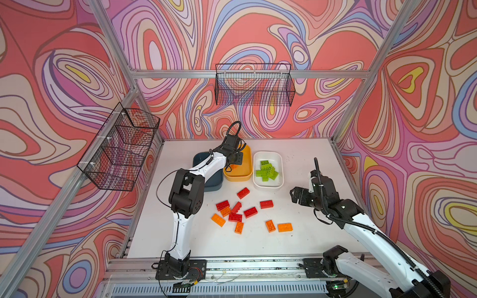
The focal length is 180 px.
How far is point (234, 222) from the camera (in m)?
0.867
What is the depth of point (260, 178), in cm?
103.6
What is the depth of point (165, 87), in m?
1.003
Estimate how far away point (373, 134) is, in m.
0.917
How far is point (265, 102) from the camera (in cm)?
109.9
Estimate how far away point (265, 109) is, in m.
1.132
